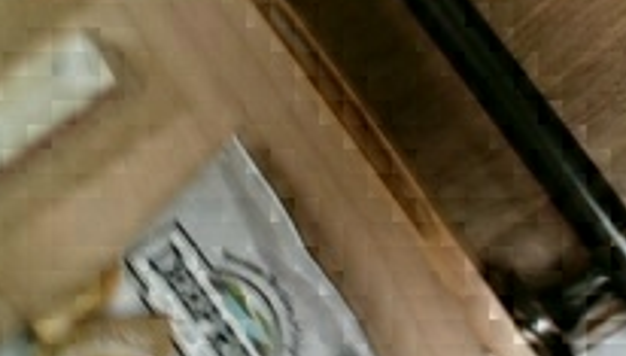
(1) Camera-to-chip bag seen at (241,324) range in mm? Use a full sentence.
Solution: From the viewpoint of this photo, the chip bag seen at (241,324) is 386 millimeters away.
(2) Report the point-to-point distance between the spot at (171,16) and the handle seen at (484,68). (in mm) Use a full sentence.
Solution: A string stretched from the spot at (171,16) to the handle seen at (484,68) would measure 160 millimeters.
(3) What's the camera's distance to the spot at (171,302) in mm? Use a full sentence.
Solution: The estimated depth of the spot at (171,302) from the camera is 394 millimeters.
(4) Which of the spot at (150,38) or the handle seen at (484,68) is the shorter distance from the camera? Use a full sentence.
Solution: From the camera's viewpoint, the closer of the spot at (150,38) and the handle seen at (484,68) is the handle seen at (484,68).
